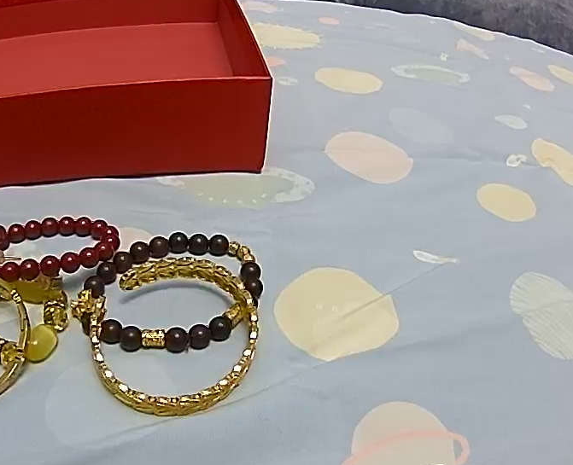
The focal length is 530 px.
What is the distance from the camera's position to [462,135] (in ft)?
1.073

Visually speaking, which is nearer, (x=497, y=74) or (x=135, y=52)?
(x=135, y=52)

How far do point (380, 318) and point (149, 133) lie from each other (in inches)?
5.07

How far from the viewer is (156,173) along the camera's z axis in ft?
0.819

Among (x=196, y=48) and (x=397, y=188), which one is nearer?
(x=397, y=188)

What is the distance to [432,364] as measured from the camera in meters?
0.182

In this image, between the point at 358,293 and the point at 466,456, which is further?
the point at 358,293

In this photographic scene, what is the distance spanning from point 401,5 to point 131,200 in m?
0.876

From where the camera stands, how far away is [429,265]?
223mm

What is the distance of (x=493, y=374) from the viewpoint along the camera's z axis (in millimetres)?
183

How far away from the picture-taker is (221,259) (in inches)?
8.35

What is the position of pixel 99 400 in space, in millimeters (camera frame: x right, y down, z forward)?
(-59, 53, 154)

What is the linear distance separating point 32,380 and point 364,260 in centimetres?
13.8

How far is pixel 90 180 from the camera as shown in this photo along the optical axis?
24.2cm

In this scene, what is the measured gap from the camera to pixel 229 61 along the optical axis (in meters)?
0.364

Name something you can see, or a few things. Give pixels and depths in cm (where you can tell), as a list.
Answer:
- planet-print cloth (452,287): 21.5 cm
- dark red bead bracelet (50,228)
- empty red box (42,151): 22.5 cm
- gold chain bangle (178,403)
- black bead bracelet (187,339)

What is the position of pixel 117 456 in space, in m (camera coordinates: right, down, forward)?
(-0.049, 0.066, 0.140)

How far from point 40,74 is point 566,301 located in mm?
350
